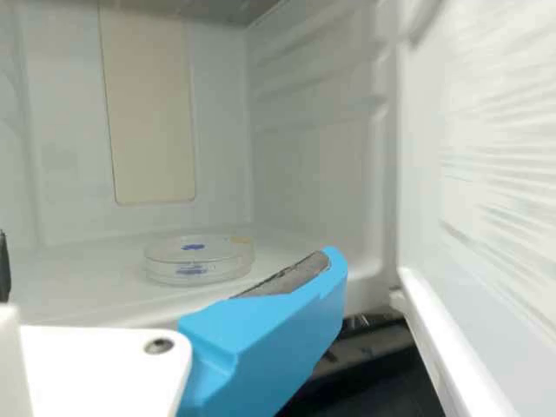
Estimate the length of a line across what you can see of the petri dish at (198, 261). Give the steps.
True size ≈ 10.0 cm
Edges: (146, 259), (254, 259)
Size in the image = 254 − 146 = 108 px
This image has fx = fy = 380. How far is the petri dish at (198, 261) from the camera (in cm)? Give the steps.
Depth = focal length × true size / size in the image = 380 × 10.0 / 108 = 35.2 cm
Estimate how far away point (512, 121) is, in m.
0.12
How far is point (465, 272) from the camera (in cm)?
16.5
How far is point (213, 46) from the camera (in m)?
0.51
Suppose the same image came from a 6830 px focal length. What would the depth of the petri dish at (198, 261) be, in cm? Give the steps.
Depth = focal length × true size / size in the image = 6830 × 10.0 / 108 = 632.4 cm
